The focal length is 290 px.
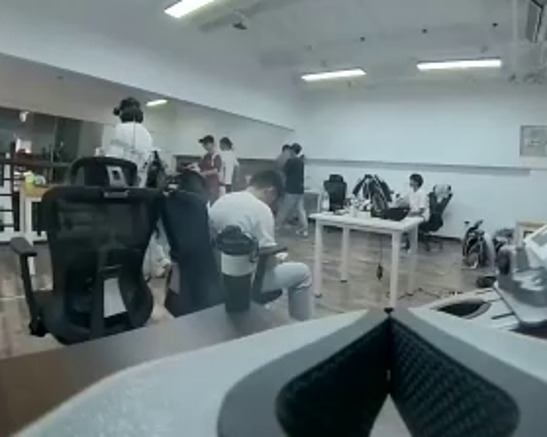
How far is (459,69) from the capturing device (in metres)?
3.98

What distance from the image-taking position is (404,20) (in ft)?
10.84

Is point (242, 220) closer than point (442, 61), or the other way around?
point (242, 220)

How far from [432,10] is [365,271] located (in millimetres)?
3548

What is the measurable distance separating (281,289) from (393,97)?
4605 millimetres

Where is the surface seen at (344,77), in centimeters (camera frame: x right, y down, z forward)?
(123.6, -274.9, 529.9)

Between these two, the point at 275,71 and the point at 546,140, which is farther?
the point at 275,71

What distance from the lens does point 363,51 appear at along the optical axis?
4.49m

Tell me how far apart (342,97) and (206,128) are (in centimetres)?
265.3

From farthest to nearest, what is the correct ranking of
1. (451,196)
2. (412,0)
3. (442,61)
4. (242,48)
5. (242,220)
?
(242,48), (451,196), (442,61), (412,0), (242,220)

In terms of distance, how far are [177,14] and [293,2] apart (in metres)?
1.52

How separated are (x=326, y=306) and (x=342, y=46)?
13.803ft

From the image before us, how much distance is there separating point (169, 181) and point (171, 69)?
3884mm

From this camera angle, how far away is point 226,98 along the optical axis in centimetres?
538.3

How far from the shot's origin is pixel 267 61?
5.50m

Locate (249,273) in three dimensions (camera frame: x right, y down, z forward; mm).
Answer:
(-63, 142, 818)

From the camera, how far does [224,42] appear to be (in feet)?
16.45

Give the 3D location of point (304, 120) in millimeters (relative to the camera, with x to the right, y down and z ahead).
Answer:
(567, -1997, 5957)

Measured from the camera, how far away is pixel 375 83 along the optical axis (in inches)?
199.39

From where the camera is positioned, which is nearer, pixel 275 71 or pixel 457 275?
pixel 457 275

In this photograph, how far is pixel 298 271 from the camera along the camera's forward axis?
1.90 meters

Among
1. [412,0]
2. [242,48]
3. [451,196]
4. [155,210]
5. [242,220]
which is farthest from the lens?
[242,48]

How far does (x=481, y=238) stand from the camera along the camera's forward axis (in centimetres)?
335.5
